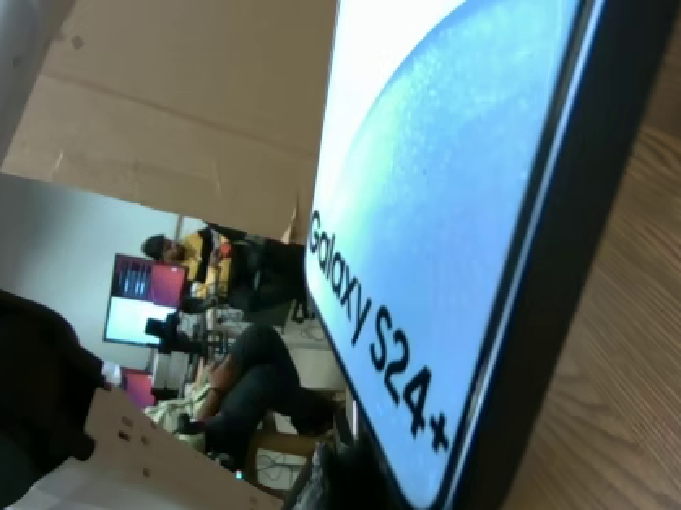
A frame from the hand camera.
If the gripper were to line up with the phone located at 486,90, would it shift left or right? right
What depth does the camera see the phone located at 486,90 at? 5.1 centimetres
